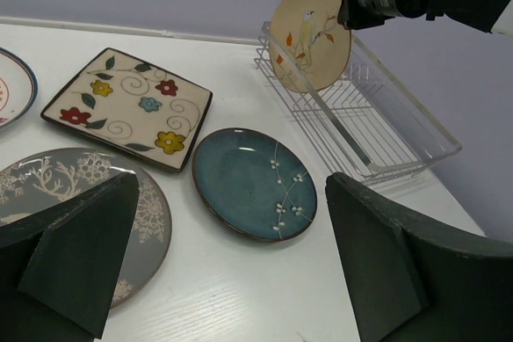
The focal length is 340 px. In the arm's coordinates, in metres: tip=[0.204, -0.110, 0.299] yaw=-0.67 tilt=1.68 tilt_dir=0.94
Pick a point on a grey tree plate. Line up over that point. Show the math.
Grey tree plate: at (47, 178)
Going straight down, the gripper lands: below the image
Gap right in the image ~ -0.140 m
Gap up in the image ~ 0.171 m
Image right, in the arm's axes = (cos(yaw), sin(yaw)) = (cos(-0.67), sin(-0.67)) = (0.784, -0.621)
Image up, in the arm's axes = (-sin(yaw), cos(yaw)) = (0.621, 0.784)
Move = gap right * image right + gap up * image up = -0.140 * (0.784, -0.621) + 0.171 * (0.621, 0.784) = (-0.004, 0.221) m
Goal = tip + move = (0.204, -0.110) + (-0.004, 0.221) = (0.200, 0.111) m
Length of the move = sqrt((-0.004)**2 + 0.221**2) = 0.221 m
Lined up to begin with (within 0.02 m)? 0.221 >= 0.02, so no
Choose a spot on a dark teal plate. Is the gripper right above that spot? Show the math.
Dark teal plate: at (253, 182)
Going straight down, the gripper lands: below the image
Gap right in the image ~ 0.139 m
Gap up in the image ~ 0.252 m
Image right, in the arm's axes = (cos(yaw), sin(yaw)) = (cos(-0.67), sin(-0.67)) = (0.784, -0.621)
Image up, in the arm's axes = (-sin(yaw), cos(yaw)) = (0.621, 0.784)
Move = gap right * image right + gap up * image up = 0.139 * (0.784, -0.621) + 0.252 * (0.621, 0.784) = (0.265, 0.111) m
Goal = tip + move = (0.204, -0.110) + (0.265, 0.111) = (0.469, 0.001) m
Length of the move = sqrt(0.265**2 + 0.111**2) = 0.287 m
Lined up (within 0.02 m)? 0.287 >= 0.02, so no
